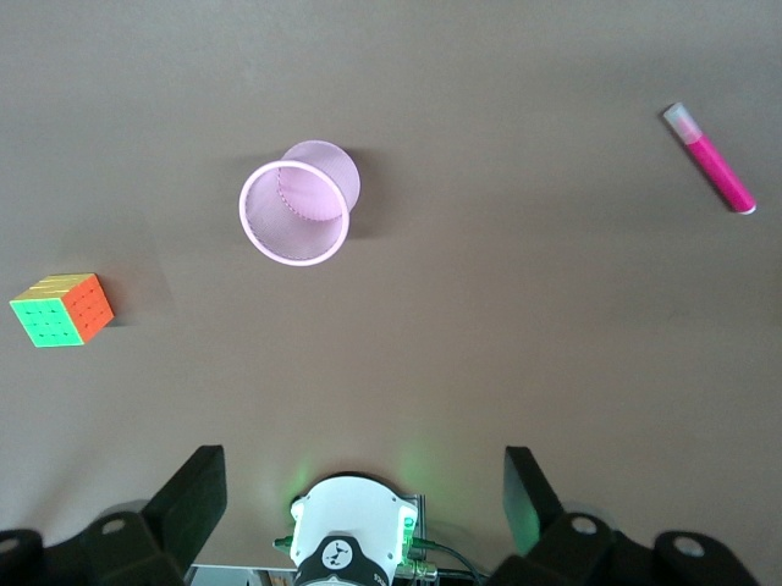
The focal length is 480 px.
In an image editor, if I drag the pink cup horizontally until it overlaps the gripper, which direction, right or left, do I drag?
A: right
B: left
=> A
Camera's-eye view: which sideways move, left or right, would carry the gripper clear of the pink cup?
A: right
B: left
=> A
